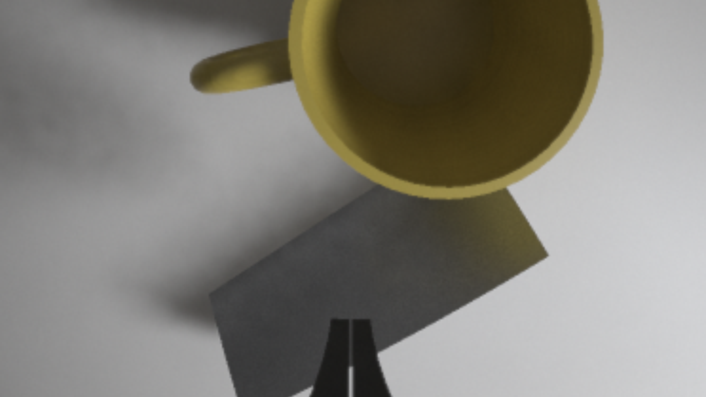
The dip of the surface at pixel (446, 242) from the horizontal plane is 53 degrees.
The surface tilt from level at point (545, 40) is 86 degrees.
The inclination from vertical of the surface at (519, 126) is 2 degrees.
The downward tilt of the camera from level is 67 degrees.
